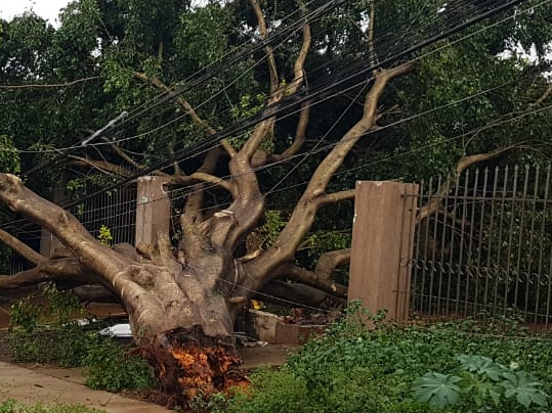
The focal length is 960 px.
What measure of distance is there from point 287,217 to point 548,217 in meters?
6.66

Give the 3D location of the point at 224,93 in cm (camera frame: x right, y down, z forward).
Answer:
(-82, -179, 1520)

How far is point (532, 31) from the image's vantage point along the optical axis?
1631 cm

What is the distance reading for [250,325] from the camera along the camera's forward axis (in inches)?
551

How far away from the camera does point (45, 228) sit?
42.5 feet

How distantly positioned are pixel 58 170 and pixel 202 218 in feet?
9.91

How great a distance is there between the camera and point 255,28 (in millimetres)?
16270

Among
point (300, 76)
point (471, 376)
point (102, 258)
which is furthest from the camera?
point (300, 76)

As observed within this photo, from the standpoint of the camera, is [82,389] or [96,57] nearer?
[82,389]

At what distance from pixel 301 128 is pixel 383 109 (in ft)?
4.73

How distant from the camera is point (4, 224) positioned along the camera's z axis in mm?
16759

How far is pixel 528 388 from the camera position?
7.87 metres

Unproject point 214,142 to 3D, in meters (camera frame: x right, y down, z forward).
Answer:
(-0.89, -0.92, 13.82)

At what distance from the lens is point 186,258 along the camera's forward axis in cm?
1211

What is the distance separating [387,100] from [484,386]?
28.4ft

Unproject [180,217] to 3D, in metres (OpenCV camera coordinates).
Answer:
(-1.38, 0.16, 13.85)

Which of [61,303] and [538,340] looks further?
[61,303]

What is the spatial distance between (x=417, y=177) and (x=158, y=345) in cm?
601

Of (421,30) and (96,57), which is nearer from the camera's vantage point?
(421,30)

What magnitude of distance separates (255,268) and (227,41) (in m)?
4.39

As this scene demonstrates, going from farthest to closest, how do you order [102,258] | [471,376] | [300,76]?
[300,76]
[102,258]
[471,376]

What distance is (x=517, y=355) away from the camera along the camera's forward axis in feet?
30.1

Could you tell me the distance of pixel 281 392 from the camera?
797cm
